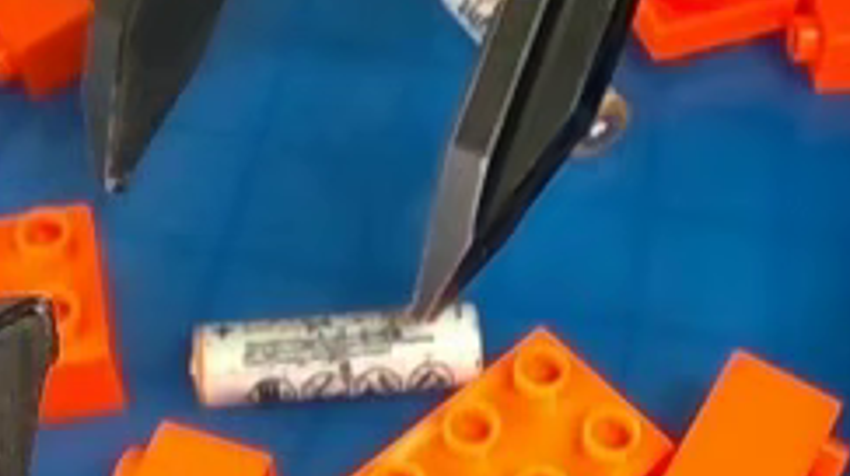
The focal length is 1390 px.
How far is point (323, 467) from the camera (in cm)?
21.8
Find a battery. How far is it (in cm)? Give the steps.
Pixel: (376, 355)
Edges: (190, 368), (480, 345)
Size in pixels = sqrt((480 - 190)^2 + (368 - 345)^2) = 291 px
Physical size: about 4.5 cm
Depth = focal length * physical size / size in pixels = 1390 * 4.5 / 291 = 21.5 cm
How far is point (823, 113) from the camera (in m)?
0.257
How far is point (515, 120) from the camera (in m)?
0.199
